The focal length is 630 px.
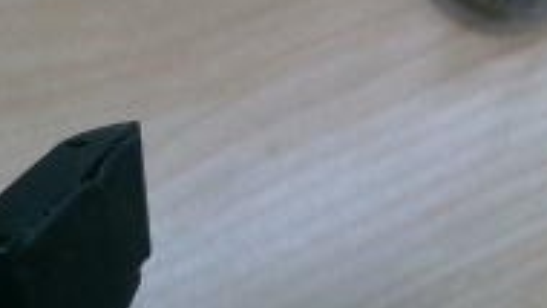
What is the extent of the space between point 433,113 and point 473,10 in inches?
1.52

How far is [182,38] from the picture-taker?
0.182m

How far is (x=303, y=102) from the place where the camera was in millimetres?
171

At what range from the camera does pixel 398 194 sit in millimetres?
157

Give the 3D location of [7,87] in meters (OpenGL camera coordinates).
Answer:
(-0.070, 0.018, -0.170)

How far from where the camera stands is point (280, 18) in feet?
0.614

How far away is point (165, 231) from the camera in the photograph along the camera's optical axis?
0.491 feet

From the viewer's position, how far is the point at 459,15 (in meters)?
0.187

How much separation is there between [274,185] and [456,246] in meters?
0.047

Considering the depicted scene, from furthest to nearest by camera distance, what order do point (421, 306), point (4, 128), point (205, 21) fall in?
point (205, 21), point (4, 128), point (421, 306)

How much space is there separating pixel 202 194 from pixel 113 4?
70 mm

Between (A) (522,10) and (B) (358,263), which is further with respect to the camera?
(A) (522,10)

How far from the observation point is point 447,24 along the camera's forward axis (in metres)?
0.188

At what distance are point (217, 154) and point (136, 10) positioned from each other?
5.6cm

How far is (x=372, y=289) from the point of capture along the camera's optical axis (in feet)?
0.470

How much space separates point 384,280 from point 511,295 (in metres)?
0.030

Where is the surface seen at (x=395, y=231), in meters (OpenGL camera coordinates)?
(0.030, -0.019, -0.151)

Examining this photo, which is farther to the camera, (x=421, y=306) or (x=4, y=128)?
(x=4, y=128)

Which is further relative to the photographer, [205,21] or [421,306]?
[205,21]

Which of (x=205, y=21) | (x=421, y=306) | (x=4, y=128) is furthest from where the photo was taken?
(x=205, y=21)

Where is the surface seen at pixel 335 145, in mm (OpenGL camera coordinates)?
(17, 2, -164)

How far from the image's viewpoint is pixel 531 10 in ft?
0.582

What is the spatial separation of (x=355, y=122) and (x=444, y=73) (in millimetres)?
33
